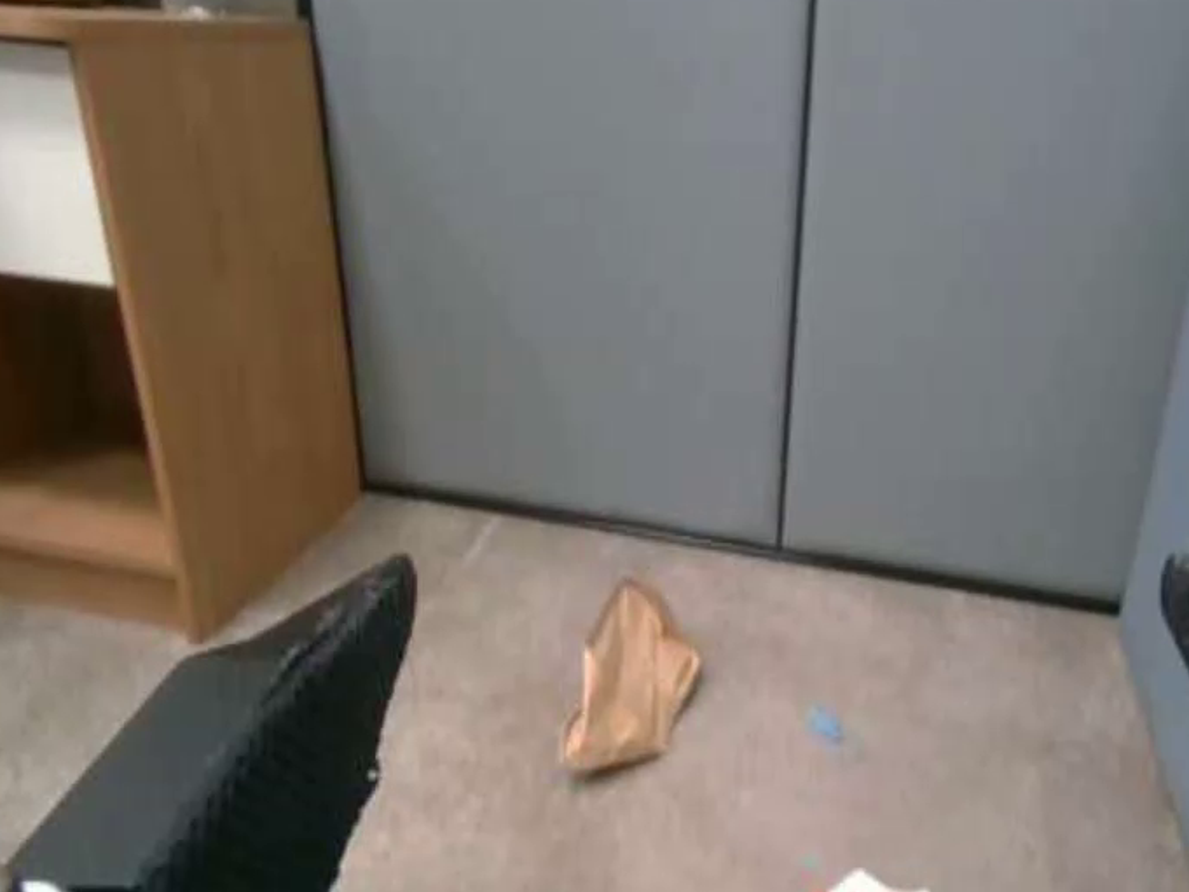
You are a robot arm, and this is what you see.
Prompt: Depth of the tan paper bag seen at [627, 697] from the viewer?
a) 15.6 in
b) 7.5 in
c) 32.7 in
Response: c)

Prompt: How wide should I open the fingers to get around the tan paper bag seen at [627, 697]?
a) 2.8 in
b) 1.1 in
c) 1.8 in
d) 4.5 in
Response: d)

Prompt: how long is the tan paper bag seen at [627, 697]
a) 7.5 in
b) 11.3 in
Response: a)

